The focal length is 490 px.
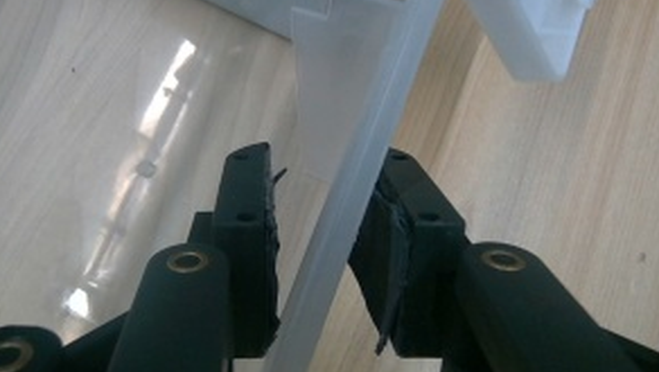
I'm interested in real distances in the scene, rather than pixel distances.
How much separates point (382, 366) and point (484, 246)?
0.088 m

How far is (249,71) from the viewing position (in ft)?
0.604

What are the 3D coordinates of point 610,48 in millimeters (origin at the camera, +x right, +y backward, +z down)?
(104, -193, -51)

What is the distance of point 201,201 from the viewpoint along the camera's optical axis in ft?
0.555

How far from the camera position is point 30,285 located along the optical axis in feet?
0.519

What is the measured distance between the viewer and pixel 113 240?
164mm

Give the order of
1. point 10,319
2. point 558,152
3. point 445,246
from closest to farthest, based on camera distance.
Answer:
point 445,246 → point 10,319 → point 558,152

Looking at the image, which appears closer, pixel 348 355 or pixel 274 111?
pixel 348 355

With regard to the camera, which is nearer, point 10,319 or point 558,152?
point 10,319

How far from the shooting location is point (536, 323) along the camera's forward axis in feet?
0.214

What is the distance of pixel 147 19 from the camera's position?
0.189 m

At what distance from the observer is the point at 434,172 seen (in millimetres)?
176

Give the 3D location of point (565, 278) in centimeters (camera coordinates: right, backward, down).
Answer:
(7.7, -16.7, 3.0)

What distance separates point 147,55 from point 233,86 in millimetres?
37

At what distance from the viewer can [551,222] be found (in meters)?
0.173

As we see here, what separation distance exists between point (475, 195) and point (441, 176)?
0.042ft

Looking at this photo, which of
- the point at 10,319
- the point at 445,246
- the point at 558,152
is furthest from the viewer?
the point at 558,152

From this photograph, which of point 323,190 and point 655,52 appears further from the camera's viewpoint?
point 655,52

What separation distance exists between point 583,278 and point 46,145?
0.636 feet

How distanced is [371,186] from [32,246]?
134 millimetres

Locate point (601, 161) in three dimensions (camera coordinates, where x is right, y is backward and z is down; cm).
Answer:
(9.4, -18.0, -0.9)

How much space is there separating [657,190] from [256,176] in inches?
5.91

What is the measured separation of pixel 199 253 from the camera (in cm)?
7.7
